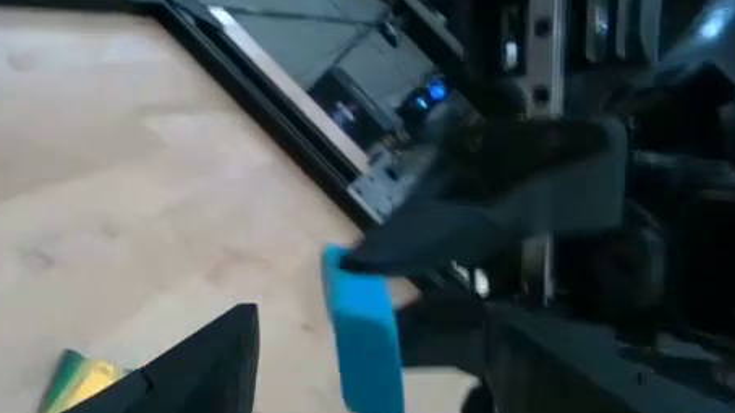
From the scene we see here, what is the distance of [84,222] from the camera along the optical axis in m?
0.300

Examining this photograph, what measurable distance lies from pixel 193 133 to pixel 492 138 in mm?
349

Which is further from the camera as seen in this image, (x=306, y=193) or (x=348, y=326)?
(x=306, y=193)

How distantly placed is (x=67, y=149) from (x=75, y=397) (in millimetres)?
181

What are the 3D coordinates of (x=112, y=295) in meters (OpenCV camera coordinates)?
(-0.143, 0.050, 0.280)

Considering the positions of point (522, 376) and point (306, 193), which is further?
point (306, 193)

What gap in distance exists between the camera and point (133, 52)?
0.474 metres

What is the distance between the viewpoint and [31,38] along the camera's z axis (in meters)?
0.381

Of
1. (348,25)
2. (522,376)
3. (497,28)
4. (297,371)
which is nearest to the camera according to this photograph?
(522,376)

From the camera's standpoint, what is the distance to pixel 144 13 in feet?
1.763

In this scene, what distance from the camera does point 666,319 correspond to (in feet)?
0.529

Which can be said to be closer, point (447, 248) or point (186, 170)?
point (447, 248)

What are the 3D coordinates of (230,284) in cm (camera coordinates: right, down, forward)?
(-9.6, 5.4, 35.6)

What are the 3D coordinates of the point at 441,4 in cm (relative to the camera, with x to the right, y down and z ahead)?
(15.8, -44.3, 118.7)

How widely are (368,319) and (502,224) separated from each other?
0.055m

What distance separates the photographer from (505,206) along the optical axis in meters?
0.138

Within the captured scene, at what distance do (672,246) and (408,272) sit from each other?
0.090m

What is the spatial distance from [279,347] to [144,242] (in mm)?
113

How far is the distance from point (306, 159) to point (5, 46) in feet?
0.941

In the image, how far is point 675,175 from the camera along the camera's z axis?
0.549ft

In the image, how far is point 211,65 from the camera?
1.814 feet

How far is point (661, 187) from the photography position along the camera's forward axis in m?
0.166

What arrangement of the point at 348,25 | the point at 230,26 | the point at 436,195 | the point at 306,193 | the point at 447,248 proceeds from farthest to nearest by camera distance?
the point at 348,25
the point at 230,26
the point at 306,193
the point at 436,195
the point at 447,248
